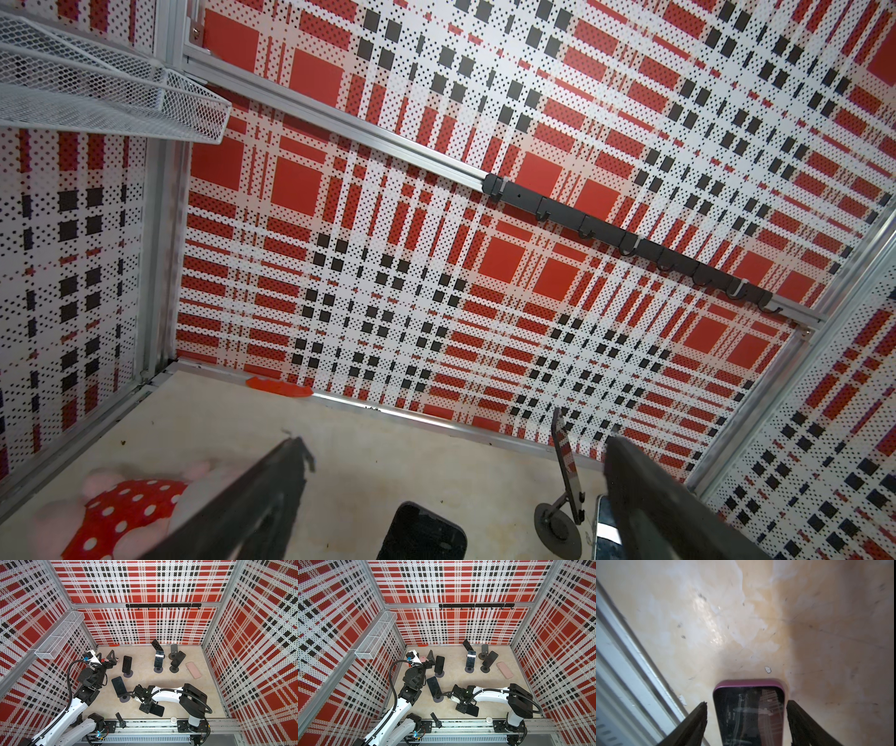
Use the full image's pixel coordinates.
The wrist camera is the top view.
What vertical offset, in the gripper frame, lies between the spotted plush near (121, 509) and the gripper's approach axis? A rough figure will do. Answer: down 234 millimetres
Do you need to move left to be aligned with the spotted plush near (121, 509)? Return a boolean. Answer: true
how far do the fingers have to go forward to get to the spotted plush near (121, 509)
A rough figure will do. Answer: around 119 millimetres
